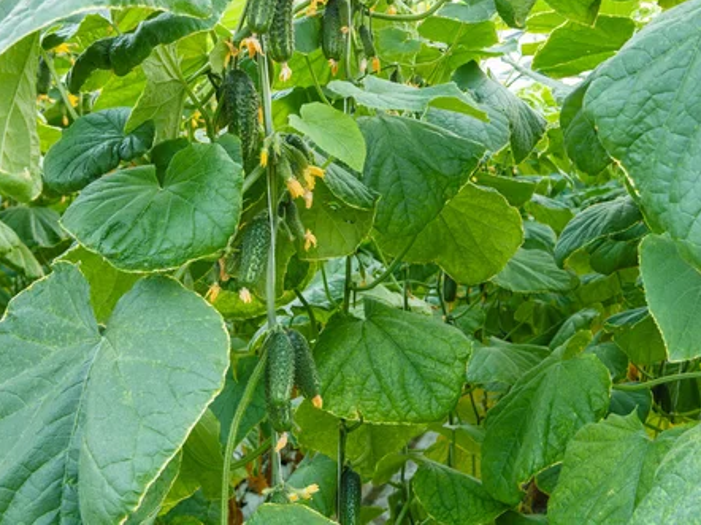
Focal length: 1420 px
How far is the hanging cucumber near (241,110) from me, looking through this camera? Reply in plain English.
The hanging cucumber near (241,110) lies at roughly 137.7 cm from the camera.
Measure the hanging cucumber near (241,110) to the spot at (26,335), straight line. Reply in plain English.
The straight-line distance between the hanging cucumber near (241,110) and the spot at (26,335) is 29.1 cm.
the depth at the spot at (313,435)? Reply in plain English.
In camera coordinates, the spot at (313,435) has a depth of 177.4 cm.
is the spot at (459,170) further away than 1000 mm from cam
yes
